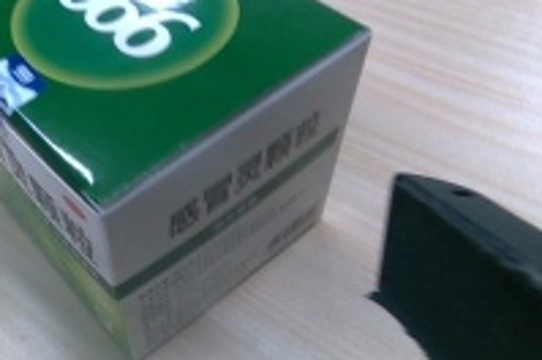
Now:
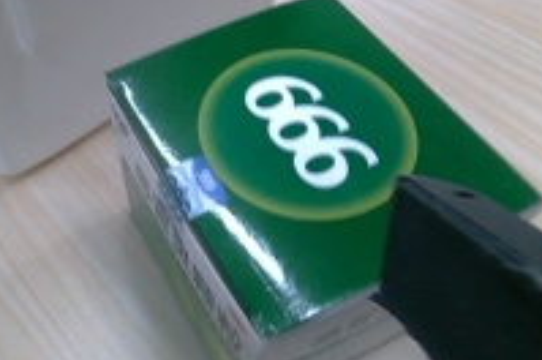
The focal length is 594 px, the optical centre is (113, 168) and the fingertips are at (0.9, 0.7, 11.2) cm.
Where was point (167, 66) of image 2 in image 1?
out of view
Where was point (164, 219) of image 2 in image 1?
out of view
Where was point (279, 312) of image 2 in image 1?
[112, 178]
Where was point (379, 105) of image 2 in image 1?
out of view
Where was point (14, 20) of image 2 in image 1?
out of view
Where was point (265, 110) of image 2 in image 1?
[80, 3]
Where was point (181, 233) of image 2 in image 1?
[6, 139]
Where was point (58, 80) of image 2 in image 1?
out of view
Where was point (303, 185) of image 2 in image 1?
[125, 58]
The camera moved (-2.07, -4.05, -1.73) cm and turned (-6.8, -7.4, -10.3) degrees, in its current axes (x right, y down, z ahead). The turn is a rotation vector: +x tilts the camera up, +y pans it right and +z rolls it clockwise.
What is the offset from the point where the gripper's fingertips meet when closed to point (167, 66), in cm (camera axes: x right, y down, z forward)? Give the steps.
In image 1: out of view, so can't triangulate
Estimated depth ≈ 16.7 cm
Right of the camera = (x - centre x) × depth / focal length = (167 - 113) × 16.7 / 594 = 1.5 cm
Down from the camera = (y - centre y) × depth / focal length = (66 - 168) × 16.7 / 594 = -2.9 cm
Offset = (right, down, depth) - fingertips = (1.5, -2.9, 16.7) - (0.9, 0.7, 11.2) = (0.6, -3.6, 5.5) cm
If I closed now, would that point be between the fingertips? no
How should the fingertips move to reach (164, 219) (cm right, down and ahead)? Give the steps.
In image 1: out of view, so can't triangulate
Estimated depth ≈ 16.4 cm
Right of the camera = (x - centre x) × depth / focal length = (164 - 113) × 16.4 / 594 = 1.4 cm
Down from the camera = (y - centre y) × depth / focal length = (219 - 168) × 16.4 / 594 = 1.4 cm
Offset = (right, down, depth) - fingertips = (1.4, 1.4, 16.4) - (0.9, 0.7, 11.2) = (0.5, 0.7, 5.2) cm
If I closed now, would that point be between the fingertips? no
